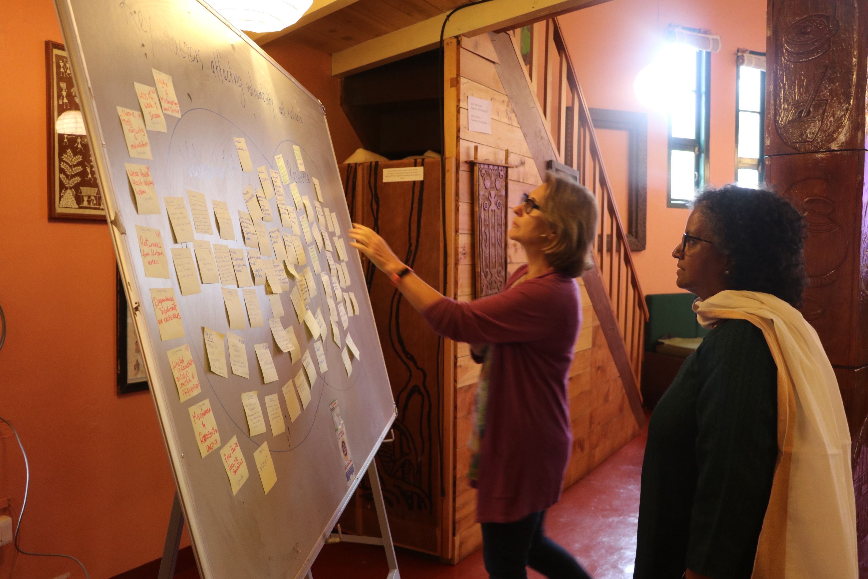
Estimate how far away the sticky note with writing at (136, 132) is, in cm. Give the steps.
Edges: (128, 108), (142, 158)
True size ≈ 8.5 cm
Size in pixels = sqrt((142 - 128)^2 + (158 - 108)^2) = 52 px
Focal length ≈ 570 px
Distance from the camera = focal length * true size / size in pixels = 570 * 8.5 / 52 = 93.2 cm
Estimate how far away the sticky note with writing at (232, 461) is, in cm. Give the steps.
Edges: (235, 435), (234, 494)
True size ≈ 10.4 cm
Size in pixels = sqrt((235 - 234)^2 + (494 - 435)^2) = 59 px
Distance from the camera = focal length * true size / size in pixels = 570 * 10.4 / 59 = 100.5 cm
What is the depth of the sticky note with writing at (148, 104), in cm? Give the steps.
Edges: (144, 84), (157, 131)
True size ≈ 8.4 cm
Size in pixels = sqrt((157 - 144)^2 + (131 - 84)^2) = 49 px
Distance from the camera = focal length * true size / size in pixels = 570 * 8.4 / 49 = 97.7 cm
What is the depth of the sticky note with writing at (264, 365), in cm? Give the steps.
Edges: (260, 343), (271, 382)
True size ≈ 8.3 cm
Size in pixels = sqrt((271 - 260)^2 + (382 - 343)^2) = 41 px
Distance from the camera = focal length * true size / size in pixels = 570 * 8.3 / 41 = 115.4 cm
